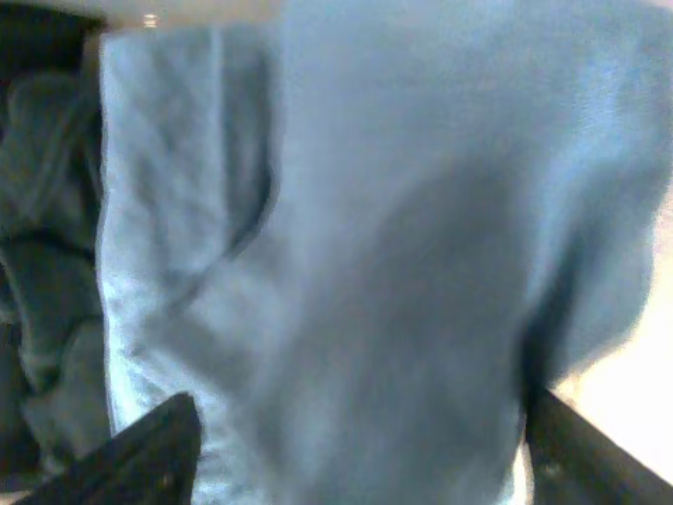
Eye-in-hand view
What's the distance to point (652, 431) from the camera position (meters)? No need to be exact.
About 0.18 meters from the camera.
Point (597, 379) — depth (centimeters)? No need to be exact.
It's 18 centimeters away.
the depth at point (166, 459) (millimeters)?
About 77 millimeters from the camera.
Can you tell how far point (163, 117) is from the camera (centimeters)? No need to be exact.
16 centimeters, roughly.
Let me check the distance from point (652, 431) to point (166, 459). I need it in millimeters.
Straight line: 189 millimeters.
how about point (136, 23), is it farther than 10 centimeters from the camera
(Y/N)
Y.
